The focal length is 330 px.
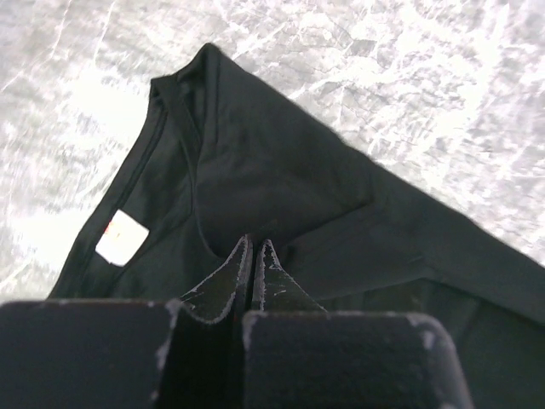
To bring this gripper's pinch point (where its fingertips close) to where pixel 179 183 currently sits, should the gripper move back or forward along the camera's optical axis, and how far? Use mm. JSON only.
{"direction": "forward", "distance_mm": 81}

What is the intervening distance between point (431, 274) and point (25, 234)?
0.298m

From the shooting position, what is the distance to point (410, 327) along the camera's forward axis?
0.032m

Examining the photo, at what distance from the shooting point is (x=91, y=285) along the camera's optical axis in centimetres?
22.2

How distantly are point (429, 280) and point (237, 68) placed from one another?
0.747 ft

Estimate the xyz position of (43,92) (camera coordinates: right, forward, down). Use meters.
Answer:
(-0.141, 0.204, -0.071)

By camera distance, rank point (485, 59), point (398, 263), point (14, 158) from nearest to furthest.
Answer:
1. point (14, 158)
2. point (398, 263)
3. point (485, 59)

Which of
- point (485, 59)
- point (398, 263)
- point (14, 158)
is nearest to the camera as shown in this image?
point (14, 158)

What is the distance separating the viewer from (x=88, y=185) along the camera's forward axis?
0.216m

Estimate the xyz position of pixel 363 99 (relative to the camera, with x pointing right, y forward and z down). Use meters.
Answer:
(0.072, 0.259, -0.084)

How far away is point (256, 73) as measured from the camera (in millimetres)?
237

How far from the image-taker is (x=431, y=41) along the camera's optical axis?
270 millimetres

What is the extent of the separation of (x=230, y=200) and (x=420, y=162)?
0.163m

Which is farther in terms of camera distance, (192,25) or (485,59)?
(485,59)

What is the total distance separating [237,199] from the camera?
9.23 inches

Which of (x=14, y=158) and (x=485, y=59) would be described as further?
(x=485, y=59)

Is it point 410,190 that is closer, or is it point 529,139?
point 410,190

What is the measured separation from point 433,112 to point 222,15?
184 mm

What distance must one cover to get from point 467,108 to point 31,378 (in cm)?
33.4

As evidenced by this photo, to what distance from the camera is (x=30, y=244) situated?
21.0 centimetres

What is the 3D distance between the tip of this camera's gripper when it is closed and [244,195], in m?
0.091

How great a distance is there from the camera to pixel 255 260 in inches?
4.65

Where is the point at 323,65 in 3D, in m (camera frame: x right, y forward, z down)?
(0.039, 0.248, -0.106)

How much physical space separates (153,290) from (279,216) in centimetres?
10.2

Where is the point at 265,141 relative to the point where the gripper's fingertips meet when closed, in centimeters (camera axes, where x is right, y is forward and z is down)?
(0.2, 8.7, -6.4)

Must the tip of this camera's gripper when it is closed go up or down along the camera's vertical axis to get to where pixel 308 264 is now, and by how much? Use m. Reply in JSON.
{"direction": "down", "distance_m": 0.024}

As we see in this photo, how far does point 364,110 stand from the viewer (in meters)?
0.261
